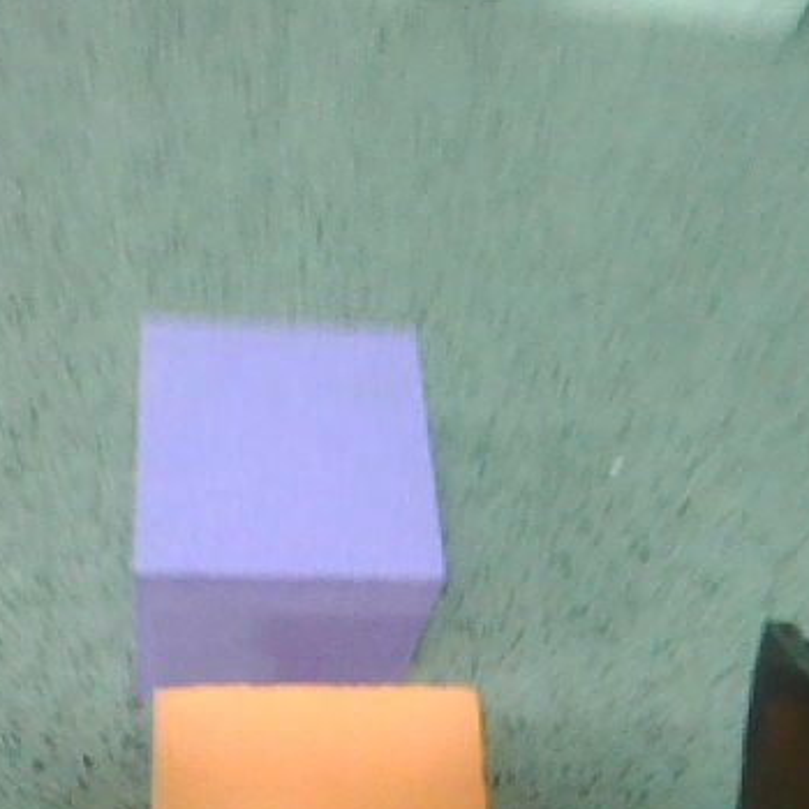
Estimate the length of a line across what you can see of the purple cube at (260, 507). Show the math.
Physical size: about 5.9 cm
Opposite edges: (137, 507), (438, 507)
Apparent size = 438 - 137 = 301 px
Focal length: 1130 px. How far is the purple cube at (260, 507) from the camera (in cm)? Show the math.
Distance = focal length * physical size / apparent size = 1130 * 5.9 / 301 = 22.1 cm
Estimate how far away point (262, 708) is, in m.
0.20
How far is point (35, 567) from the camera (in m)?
0.27
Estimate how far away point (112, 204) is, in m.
0.34
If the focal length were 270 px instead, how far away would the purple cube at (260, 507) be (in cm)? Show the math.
Distance = focal length * physical size / apparent size = 270 * 5.9 / 301 = 5.3 cm
